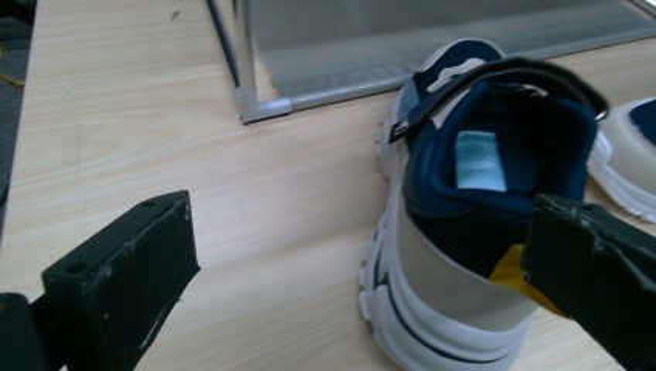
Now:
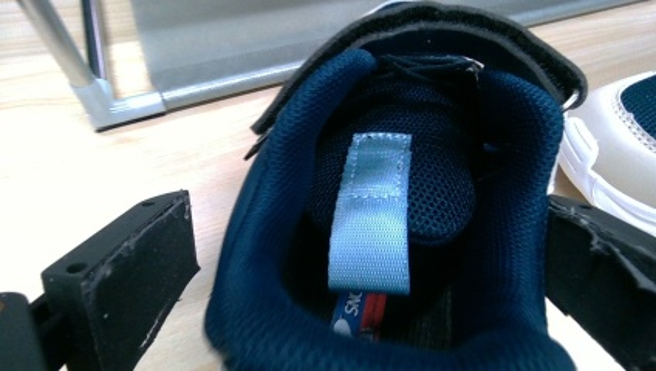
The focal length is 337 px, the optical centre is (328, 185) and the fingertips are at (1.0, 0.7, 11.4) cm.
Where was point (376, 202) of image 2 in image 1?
[482, 171]
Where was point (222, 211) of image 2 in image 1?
[341, 184]
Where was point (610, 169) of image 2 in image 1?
[619, 164]
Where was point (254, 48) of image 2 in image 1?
[349, 67]
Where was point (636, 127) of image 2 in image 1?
[639, 135]
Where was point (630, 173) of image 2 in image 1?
[634, 168]
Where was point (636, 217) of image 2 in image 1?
[640, 201]
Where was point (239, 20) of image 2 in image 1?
[334, 45]
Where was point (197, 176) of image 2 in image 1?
[319, 159]
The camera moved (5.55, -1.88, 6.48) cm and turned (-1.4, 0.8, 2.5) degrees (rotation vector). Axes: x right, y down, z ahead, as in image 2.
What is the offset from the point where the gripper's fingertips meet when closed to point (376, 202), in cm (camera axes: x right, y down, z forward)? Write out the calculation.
Same point in image 1: (482, 171)
Lens distortion: small
Without the rotation = (482, 171) rotated by (1.4, -0.8, -2.5) degrees = (476, 156)
Disparity in x = 476 - 376 = 100 px
Pixels from centre = 476 - 328 = 148 px
Depth = (focal length * move right - pixels from centre * move ahead) / disparity = (337 * 5.55 - 148 * 6.48) / 100 = (1870.35 - 959.04) / 100 = 911.31 / 100 = 9.1 cm
Right of the camera = (x - centre x) * depth / focal length = (376 - 328) * 9.1 / 337 = 1.3 cm
Down from the camera = (y - centre y) * depth / focal length = (202 - 185) * 9.1 / 337 = 0.5 cm
Offset = (right, down, depth) - fingertips = (1.3, 0.5, 9.1) - (1.0, 0.7, 11.4) = (0.3, -0.2, -2.3) cm
Between the fingers? yes
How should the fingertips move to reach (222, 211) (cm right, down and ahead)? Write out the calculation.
Same point in image 1: (341, 184)
Lens distortion: small
Without the rotation = (341, 184) rotated by (1.4, -0.8, -2.5) degrees = (336, 175)
Disparity in x = 336 - 222 = 114 px
Pixels from centre = 336 - 328 = 8 px
Depth = (focal length * move right - pixels from centre * move ahead) / disparity = (337 * 5.55 - 8 * 6.48) / 114 = (1870.35 - 51.84) / 114 = 1818.51 / 114 = 16.0 cm
Right of the camera = (x - centre x) * depth / focal length = (222 - 328) * 16.0 / 337 = -5.0 cm
Down from the camera = (y - centre y) * depth / focal length = (211 - 185) * 16.0 / 337 = 1.2 cm
Offset = (right, down, depth) - fingertips = (-5.0, 1.2, 16.0) - (1.0, 0.7, 11.4) = (-6.0, 0.5, 4.6) cm
Between the fingers? no
